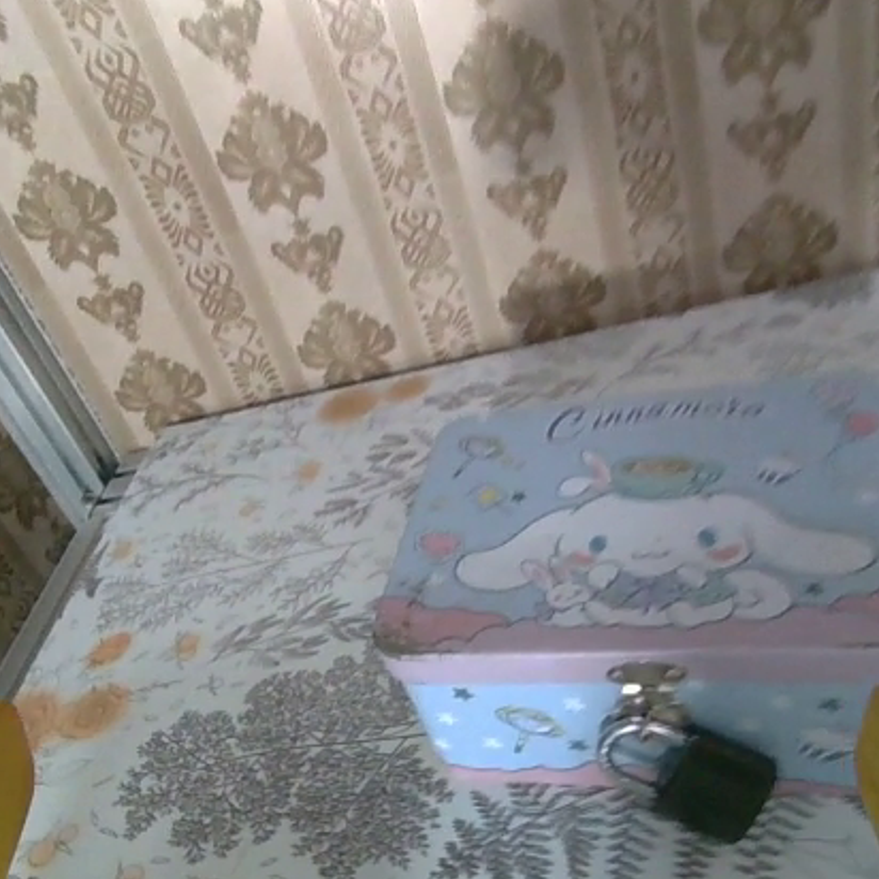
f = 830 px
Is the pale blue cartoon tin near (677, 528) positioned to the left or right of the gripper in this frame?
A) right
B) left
A
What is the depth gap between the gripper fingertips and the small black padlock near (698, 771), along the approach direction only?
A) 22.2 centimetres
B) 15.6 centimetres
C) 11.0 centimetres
C
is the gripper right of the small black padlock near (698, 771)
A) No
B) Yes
A
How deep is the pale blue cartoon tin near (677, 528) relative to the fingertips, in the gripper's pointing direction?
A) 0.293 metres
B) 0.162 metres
B
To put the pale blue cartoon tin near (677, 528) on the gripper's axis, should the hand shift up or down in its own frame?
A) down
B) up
A
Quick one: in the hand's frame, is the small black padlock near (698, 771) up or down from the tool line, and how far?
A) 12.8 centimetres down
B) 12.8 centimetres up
A
